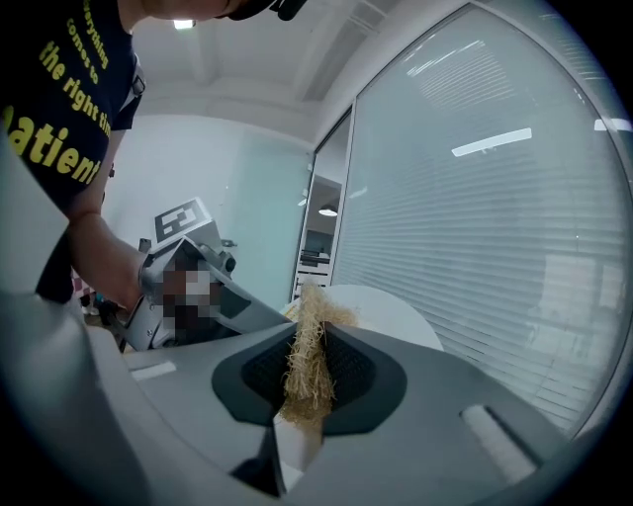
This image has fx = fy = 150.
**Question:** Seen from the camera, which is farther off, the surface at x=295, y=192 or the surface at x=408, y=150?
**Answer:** surface at x=295, y=192

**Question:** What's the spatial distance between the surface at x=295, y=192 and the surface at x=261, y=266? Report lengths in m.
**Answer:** 0.93

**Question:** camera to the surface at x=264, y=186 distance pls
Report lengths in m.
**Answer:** 1.53

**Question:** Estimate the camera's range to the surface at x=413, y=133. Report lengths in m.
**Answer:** 0.43

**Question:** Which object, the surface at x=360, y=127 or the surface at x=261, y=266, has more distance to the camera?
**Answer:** surface at x=261, y=266

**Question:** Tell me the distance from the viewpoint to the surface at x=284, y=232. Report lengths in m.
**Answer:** 1.66

